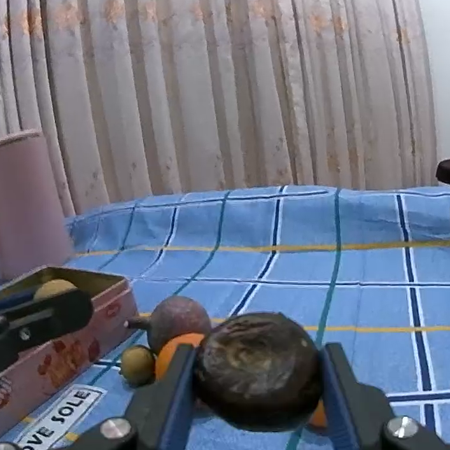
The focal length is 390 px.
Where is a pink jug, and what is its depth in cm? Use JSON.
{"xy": [18, 196], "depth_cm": 48.9}
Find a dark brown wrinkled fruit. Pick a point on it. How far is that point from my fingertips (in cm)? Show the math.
Where the fingertips would meet: pixel (258, 364), depth ≈ 12.9 cm
Dark brown wrinkled fruit: pixel (258, 368), depth ≈ 10.6 cm
Ahead = object depth − fingertip depth = 10.6 − 12.9 = -2.3 cm
Right of the fingertips ≈ 0.0 cm
Down from the fingertips ≈ -0.6 cm
Total distance = √(ahead² + right² + down²) = √((-2.3)² + 0.0² + (-0.6)²) = 2.4 cm
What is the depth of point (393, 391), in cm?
21.6
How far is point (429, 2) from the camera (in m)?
2.014
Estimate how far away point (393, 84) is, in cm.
201.8
